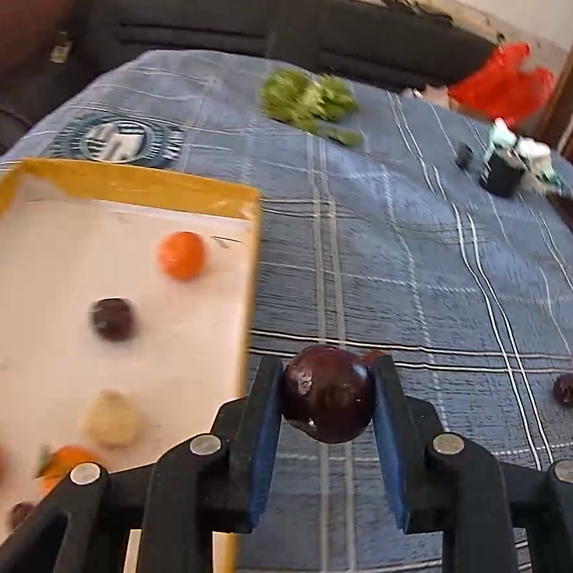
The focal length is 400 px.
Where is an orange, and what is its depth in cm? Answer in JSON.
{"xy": [181, 254], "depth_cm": 26.7}
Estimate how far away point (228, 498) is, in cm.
6.8
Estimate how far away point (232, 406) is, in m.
0.095
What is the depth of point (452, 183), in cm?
49.2
